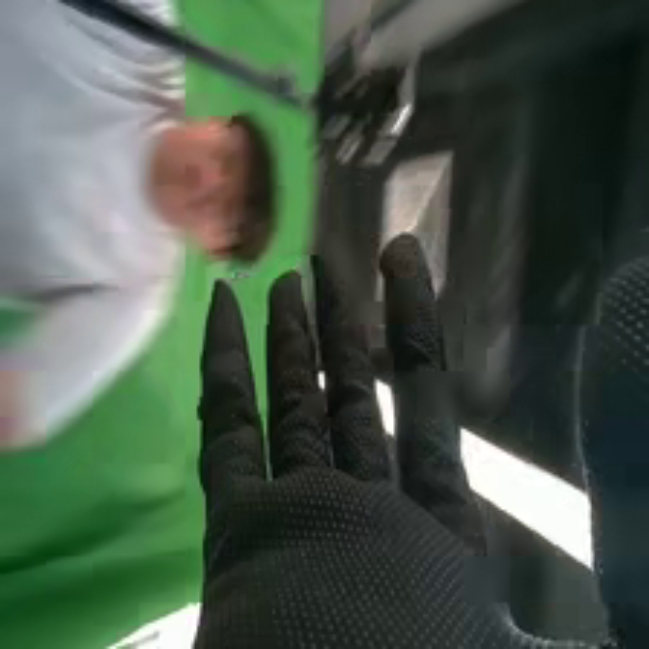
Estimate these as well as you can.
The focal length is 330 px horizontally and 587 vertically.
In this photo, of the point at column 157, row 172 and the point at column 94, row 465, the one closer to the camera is the point at column 157, row 172.
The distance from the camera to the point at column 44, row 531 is 106.2 cm.
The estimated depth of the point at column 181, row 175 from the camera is 71.4 cm.
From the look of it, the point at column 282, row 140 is 147.9 cm from the camera.
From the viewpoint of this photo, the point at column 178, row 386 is 135.1 cm away.
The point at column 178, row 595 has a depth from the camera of 130.0 cm.
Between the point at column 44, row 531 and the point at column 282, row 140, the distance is 118.9 cm.
